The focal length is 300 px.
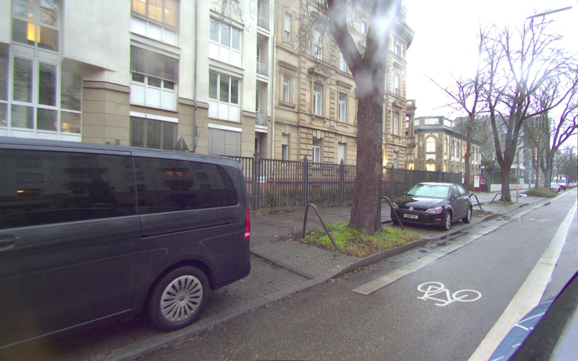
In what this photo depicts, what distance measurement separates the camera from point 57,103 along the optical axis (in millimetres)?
11569

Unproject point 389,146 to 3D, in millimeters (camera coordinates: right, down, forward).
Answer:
(10032, -2881, 28803)

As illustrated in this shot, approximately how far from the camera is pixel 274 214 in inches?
416

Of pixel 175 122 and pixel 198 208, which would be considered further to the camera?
pixel 175 122

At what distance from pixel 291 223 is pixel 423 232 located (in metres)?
3.84

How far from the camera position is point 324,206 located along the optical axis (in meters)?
12.7

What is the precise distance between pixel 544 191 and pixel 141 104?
38.9 metres

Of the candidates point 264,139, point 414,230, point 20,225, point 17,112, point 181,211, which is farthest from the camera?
point 264,139

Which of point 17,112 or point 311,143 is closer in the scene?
point 17,112

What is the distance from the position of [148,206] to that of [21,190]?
3.03 feet

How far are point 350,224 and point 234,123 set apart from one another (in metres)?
10.9

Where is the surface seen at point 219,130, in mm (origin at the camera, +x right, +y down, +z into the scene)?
(-3499, -2390, 15960)

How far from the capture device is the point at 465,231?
9.16 m

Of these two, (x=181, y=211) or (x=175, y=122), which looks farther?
(x=175, y=122)

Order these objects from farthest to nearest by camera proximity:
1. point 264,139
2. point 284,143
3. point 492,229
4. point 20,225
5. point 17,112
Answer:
point 284,143 → point 264,139 → point 17,112 → point 492,229 → point 20,225

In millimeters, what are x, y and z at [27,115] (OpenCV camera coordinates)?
(-11521, -2656, 13363)

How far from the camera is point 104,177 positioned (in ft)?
8.66

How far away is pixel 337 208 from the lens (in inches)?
505

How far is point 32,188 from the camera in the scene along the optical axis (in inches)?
88.8

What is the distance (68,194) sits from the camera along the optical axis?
247 cm

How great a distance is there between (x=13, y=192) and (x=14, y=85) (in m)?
12.9

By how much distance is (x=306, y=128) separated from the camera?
2043cm

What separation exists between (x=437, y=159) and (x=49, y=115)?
40.8 meters
